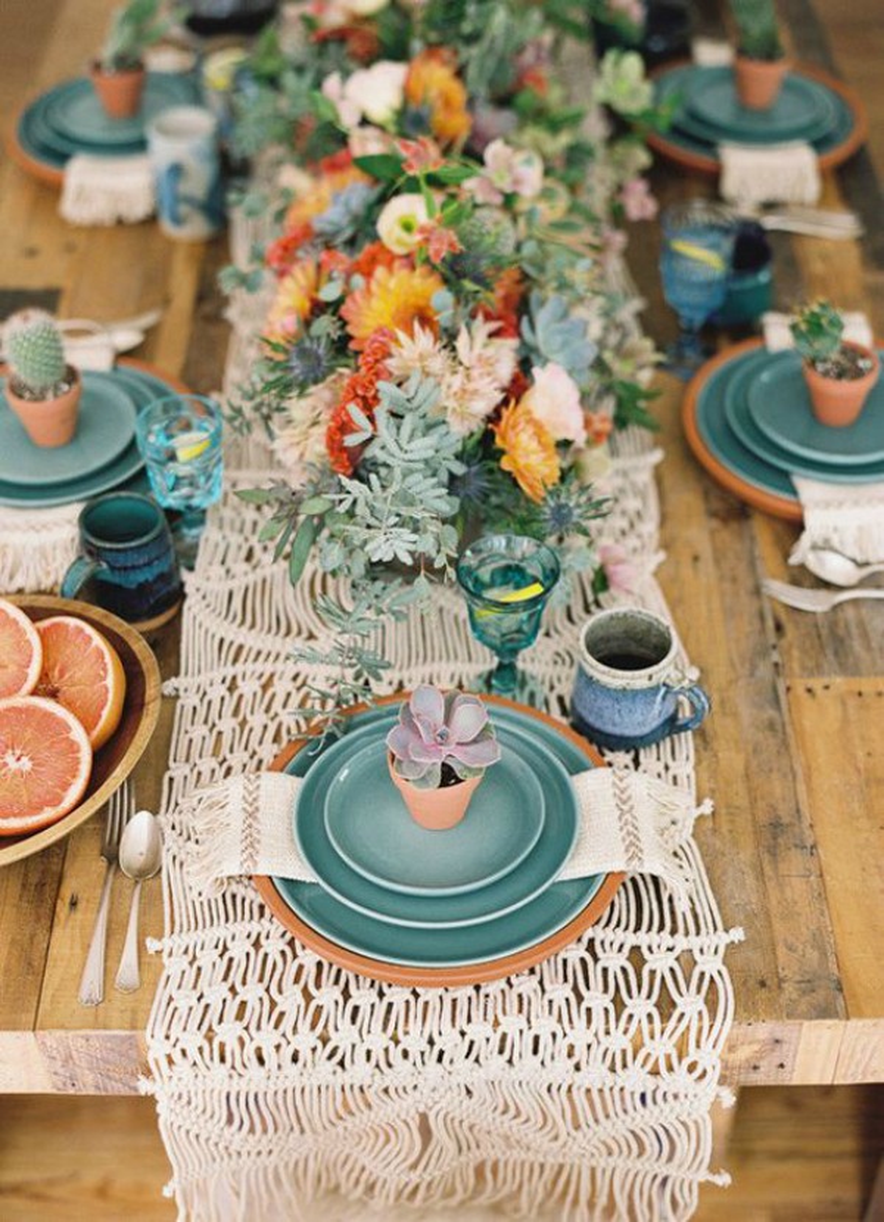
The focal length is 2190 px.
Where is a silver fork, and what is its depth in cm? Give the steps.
Location: (111, 858)
Edges: (87, 1003), (125, 781)
Span in the image = √((125 − 87)² + (1003 − 781)²) = 225 px
True span ≈ 19.3 cm
Distance from the camera = focal length × true span ÷ span in the image = 2190 × 19.3 ÷ 225 = 187.9 cm
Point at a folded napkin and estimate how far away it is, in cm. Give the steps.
Location: (600, 848)
Edges: (198, 830), (706, 808)
Span in the image = √((706 − 198)² + (830 − 808)²) = 508 px
True span ≈ 42.5 cm
Distance from the camera = focal length × true span ÷ span in the image = 2190 × 42.5 ÷ 508 = 183.2 cm
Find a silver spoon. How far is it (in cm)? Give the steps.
Location: (139, 870)
Edges: (125, 992), (145, 811)
Span in the image = √((145 − 125)² + (992 − 811)²) = 182 px
True span ≈ 15.4 cm
Distance from the camera = focal length × true span ÷ span in the image = 2190 × 15.4 ÷ 182 = 185.3 cm
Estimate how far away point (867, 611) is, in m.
2.105
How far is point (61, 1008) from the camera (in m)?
1.756
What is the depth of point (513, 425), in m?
1.978
